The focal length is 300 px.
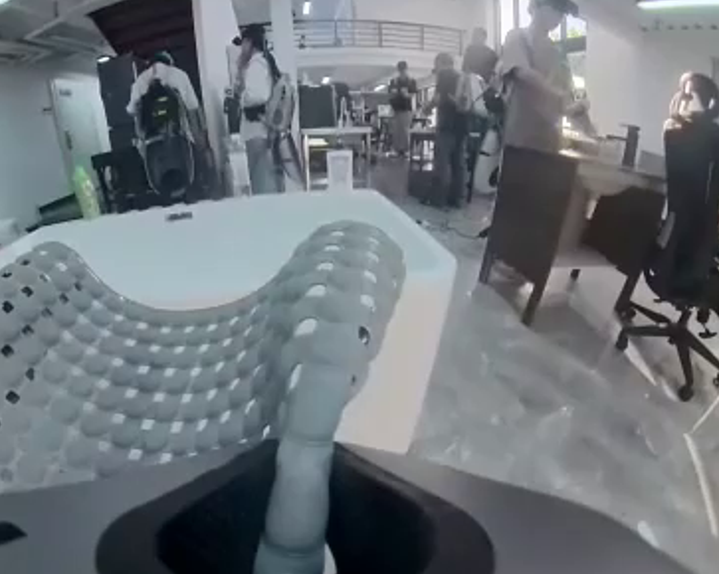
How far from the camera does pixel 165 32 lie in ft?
8.645

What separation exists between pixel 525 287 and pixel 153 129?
2.521m

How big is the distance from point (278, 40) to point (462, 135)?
82.18 inches

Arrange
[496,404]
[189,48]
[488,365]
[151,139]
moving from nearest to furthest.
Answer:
[496,404], [488,365], [151,139], [189,48]

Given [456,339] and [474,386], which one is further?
[456,339]

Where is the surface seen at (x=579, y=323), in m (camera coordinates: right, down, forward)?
(1.107, 0.173, 1.368)

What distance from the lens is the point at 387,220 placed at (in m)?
0.767

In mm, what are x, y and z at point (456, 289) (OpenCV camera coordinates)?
(517, 15, 1589)

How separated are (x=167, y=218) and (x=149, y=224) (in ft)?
0.233

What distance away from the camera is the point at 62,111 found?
282.0 cm

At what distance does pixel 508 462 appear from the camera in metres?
0.762

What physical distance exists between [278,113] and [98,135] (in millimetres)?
4577

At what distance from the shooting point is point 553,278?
70.21 inches

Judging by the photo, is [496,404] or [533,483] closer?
[533,483]

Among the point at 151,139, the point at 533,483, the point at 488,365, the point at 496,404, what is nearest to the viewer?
the point at 533,483

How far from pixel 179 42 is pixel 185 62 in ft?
0.909

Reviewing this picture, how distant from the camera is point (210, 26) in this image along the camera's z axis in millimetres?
2599

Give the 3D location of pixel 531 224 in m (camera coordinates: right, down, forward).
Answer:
(0.773, -0.277, 1.273)

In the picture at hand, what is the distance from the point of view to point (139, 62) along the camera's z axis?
2446 millimetres

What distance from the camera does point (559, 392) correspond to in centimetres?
98.9

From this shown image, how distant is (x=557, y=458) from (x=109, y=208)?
12.944ft

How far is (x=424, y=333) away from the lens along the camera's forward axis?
0.542m
